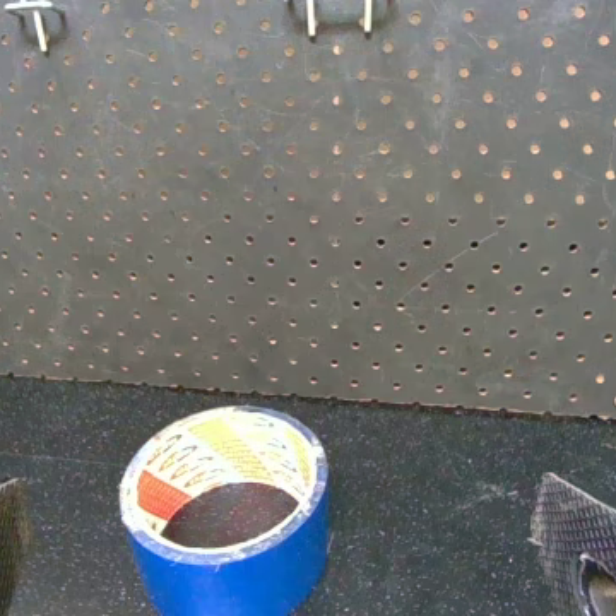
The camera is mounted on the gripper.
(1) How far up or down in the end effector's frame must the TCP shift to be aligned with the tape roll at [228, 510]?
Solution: Down by 15 cm.
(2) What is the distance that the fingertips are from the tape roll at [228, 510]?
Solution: 21 cm.
